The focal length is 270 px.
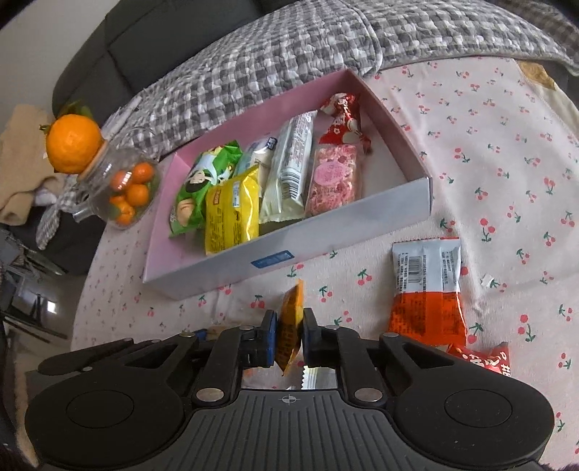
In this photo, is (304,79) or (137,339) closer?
(137,339)

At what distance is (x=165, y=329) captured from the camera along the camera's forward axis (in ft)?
0.834

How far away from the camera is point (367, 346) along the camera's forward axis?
8.5 centimetres

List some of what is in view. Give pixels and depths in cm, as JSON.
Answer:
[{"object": "orange-and-white packet", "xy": [427, 290], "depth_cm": 15.1}, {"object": "orange sachet", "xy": [291, 319], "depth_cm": 12.7}, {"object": "big orange", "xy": [74, 143], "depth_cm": 27.3}]

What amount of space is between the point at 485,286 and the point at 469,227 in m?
0.046

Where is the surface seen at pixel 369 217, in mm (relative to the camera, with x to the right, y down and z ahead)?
(54, -22, 178)

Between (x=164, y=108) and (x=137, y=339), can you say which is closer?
(x=137, y=339)

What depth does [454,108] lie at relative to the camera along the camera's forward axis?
0.221m

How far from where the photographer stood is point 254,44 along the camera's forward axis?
0.356 meters

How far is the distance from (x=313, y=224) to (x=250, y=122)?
199 mm

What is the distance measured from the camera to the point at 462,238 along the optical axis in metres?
0.165

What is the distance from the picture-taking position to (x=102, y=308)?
1.107ft

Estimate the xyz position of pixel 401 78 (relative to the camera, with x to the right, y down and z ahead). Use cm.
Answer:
(14.0, -21.5, 26.7)

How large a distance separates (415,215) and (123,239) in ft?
1.410

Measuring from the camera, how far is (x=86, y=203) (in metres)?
0.359

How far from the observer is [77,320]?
1.195 ft

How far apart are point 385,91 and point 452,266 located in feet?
0.786

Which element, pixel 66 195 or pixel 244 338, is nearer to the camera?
pixel 244 338
